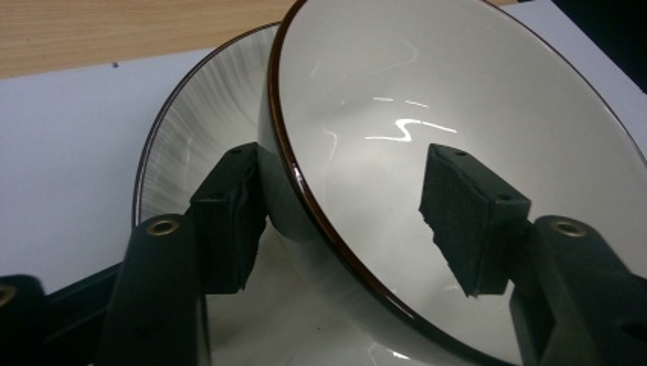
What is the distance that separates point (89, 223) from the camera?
11.1 cm

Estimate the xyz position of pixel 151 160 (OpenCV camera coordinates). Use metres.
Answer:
(-0.049, -0.006, 0.094)

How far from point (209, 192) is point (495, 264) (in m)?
0.064

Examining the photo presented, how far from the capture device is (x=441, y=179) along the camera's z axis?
0.089 meters

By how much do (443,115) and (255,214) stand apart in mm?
85

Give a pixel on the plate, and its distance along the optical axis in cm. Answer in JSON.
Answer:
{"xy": [206, 115], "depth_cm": 11.7}

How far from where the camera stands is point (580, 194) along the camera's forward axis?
4.01 inches

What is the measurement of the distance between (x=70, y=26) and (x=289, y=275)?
169 millimetres

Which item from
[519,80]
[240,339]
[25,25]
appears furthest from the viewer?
[25,25]

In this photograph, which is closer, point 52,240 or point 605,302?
point 605,302

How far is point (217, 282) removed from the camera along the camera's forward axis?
2.89 inches

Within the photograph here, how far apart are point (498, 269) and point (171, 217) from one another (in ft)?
0.234

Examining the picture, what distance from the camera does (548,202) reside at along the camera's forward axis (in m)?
0.105

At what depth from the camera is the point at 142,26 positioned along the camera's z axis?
18.1 cm

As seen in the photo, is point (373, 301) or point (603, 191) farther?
point (603, 191)

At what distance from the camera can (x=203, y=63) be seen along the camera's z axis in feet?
0.380

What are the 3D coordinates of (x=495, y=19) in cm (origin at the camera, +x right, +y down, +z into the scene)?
(5.8, -5.6, 11.2)

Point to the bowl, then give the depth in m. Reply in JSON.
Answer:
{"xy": [458, 98], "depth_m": 0.129}

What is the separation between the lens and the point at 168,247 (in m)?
0.061
